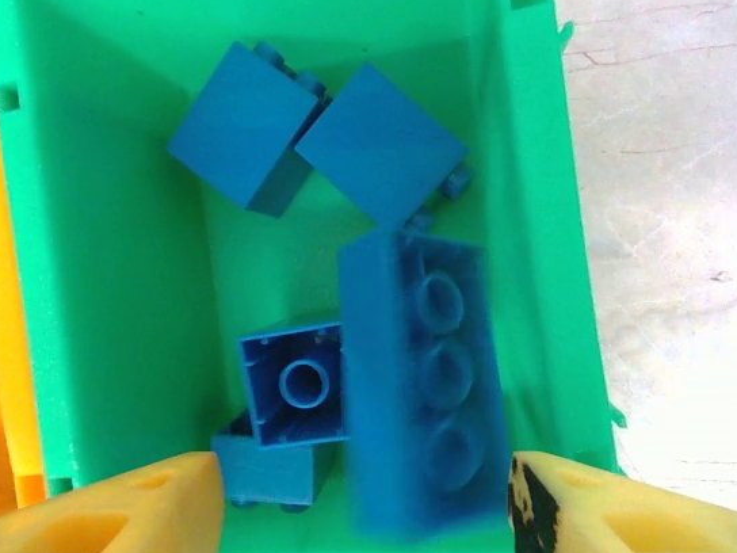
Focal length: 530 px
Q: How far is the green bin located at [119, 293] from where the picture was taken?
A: 0.136 meters
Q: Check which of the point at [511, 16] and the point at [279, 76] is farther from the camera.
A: The point at [279, 76]
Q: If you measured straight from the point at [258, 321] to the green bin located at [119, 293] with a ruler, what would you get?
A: 0.058 meters
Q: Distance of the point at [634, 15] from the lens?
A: 0.165 meters
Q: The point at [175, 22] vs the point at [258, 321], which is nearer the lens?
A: The point at [175, 22]
